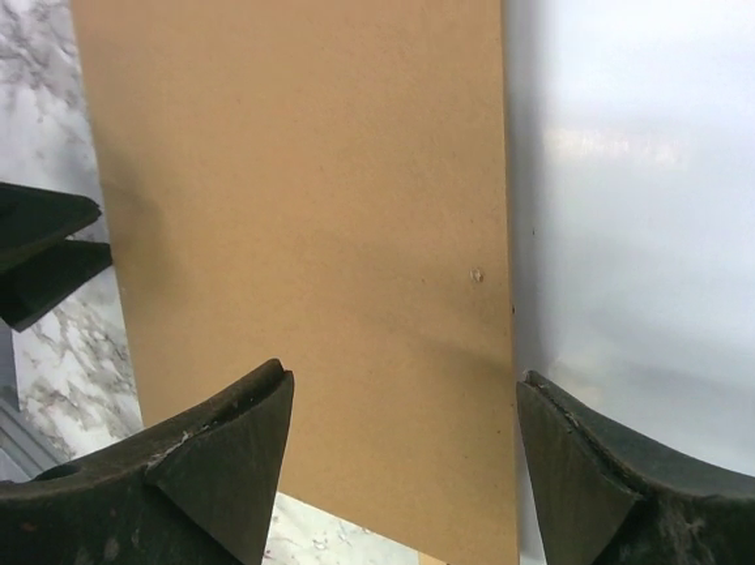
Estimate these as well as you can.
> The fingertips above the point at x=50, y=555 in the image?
Yes.
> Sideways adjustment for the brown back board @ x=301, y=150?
Left: 4.7 centimeters.
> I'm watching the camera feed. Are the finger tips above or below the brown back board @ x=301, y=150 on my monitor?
Below.
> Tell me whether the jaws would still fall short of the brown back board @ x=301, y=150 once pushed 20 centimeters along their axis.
No.
